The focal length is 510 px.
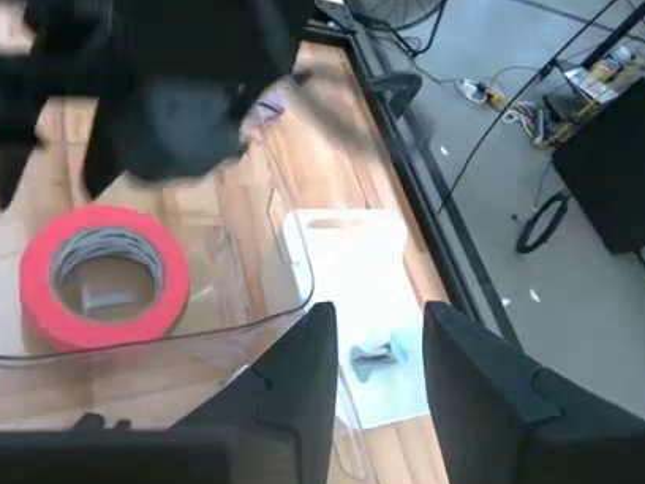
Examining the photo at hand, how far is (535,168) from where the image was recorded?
8.634 feet

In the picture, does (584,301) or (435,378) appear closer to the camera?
(435,378)

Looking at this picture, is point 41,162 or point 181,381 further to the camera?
point 41,162

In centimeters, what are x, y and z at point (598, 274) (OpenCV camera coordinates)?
(129.9, 15.2, 237.1)

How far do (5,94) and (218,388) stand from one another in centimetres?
28.9

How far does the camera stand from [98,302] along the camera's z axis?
422 millimetres

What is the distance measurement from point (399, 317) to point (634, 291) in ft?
7.91

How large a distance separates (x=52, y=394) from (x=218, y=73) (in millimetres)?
303

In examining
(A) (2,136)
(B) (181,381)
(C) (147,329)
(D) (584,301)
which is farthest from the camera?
(D) (584,301)

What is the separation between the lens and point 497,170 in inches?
97.40

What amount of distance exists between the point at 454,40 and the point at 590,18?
1.78 metres

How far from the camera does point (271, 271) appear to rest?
48.3 centimetres

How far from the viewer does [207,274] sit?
0.48 meters

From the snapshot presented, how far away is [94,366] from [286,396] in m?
0.38

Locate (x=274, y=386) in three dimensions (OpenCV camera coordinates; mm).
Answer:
(-6, 19, 69)

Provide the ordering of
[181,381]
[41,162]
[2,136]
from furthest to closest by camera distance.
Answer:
[41,162] → [181,381] → [2,136]

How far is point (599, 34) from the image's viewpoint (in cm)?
347.5

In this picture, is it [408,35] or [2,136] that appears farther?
[408,35]

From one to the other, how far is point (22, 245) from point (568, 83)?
10.055 feet

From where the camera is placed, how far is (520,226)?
230.6cm

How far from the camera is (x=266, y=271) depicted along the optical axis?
492 millimetres

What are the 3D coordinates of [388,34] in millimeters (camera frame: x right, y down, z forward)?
(337, -1063, 2594)

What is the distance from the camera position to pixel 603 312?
2.24 metres
